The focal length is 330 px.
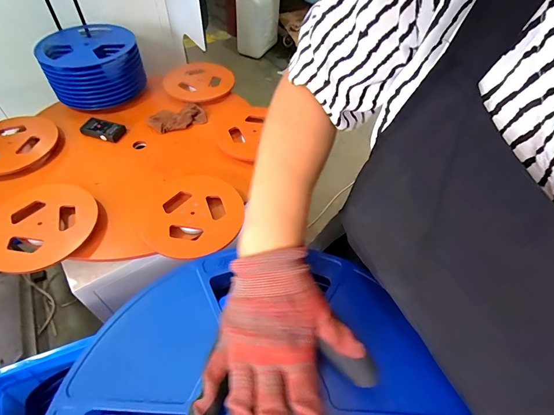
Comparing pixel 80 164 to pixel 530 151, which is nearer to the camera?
pixel 530 151

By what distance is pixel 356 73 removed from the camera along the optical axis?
280mm

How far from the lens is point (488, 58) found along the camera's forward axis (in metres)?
0.182

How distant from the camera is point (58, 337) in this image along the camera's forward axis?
120.6cm

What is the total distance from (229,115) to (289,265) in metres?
1.012

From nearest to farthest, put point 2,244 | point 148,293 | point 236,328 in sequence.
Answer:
1. point 236,328
2. point 148,293
3. point 2,244

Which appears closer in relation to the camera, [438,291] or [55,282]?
[438,291]

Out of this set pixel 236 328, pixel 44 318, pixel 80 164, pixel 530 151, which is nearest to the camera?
pixel 530 151

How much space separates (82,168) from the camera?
1.007 m

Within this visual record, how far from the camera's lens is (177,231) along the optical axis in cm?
86.3

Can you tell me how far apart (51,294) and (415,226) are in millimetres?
1443

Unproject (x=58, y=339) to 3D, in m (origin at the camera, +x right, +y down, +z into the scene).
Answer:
(-0.808, 0.489, 1.204)

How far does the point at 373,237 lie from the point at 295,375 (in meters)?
0.120

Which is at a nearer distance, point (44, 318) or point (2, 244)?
point (2, 244)

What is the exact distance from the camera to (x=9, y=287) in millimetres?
1194

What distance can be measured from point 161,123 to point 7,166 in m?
0.478

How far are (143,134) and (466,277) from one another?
113.4 cm

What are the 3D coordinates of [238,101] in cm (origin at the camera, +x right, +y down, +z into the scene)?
(-14.9, -41.1, 127.4)

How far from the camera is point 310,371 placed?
0.241 m

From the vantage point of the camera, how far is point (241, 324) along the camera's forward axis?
26.1cm

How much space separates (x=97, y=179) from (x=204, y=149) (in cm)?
33.6

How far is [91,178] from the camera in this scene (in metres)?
0.996

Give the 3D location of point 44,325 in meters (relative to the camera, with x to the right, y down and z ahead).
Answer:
(-0.859, 0.438, 1.203)
